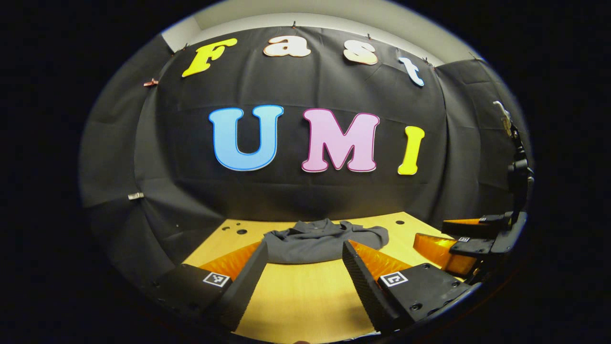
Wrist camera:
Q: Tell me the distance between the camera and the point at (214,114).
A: 560 millimetres
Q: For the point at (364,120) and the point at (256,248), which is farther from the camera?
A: the point at (364,120)
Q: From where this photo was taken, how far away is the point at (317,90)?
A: 583 millimetres
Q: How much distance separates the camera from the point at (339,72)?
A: 541 millimetres
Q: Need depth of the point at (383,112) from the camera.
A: 577 millimetres
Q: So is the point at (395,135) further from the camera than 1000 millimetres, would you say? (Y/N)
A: N
